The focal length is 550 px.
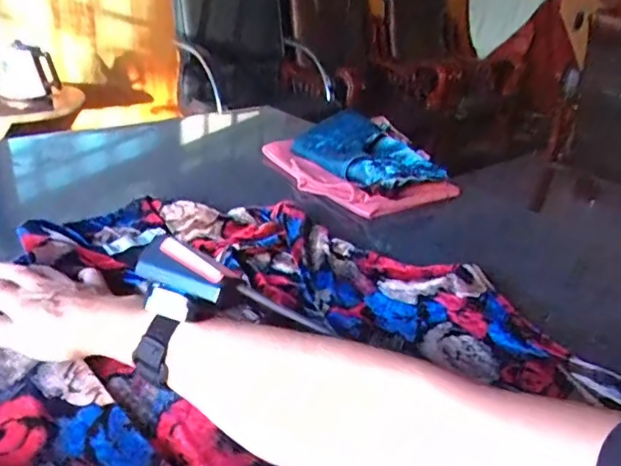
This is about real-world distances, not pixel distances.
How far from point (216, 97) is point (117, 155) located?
54.4 centimetres

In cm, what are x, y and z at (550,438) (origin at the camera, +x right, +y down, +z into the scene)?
(10.1, 8.6, 22.9)

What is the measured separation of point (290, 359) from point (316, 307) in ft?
0.623

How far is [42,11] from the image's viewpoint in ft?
5.812

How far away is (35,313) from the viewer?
1.285 ft

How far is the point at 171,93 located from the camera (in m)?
2.048

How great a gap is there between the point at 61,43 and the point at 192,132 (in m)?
0.542

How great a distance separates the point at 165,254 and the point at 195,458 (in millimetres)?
129

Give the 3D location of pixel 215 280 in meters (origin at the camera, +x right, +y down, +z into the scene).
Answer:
(-0.057, 0.029, 0.331)

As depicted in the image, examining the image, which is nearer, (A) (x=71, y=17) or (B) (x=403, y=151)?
(B) (x=403, y=151)

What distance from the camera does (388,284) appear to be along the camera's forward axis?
532 mm

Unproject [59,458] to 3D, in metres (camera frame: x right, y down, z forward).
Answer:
(-0.152, 0.136, 0.330)

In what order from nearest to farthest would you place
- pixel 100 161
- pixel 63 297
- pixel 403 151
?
pixel 63 297
pixel 403 151
pixel 100 161

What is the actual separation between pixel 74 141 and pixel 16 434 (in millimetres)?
1866

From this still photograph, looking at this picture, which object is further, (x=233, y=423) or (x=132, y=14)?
(x=132, y=14)

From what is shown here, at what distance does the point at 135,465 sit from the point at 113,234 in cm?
30.0

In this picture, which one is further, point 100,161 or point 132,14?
point 100,161

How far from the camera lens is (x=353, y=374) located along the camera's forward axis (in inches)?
11.21

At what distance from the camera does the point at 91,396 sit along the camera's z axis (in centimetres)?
37.9

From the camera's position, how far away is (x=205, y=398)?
0.335m

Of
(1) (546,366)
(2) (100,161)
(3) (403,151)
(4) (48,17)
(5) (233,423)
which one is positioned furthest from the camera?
(2) (100,161)

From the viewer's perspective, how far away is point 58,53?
1868mm

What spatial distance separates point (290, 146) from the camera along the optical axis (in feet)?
2.576
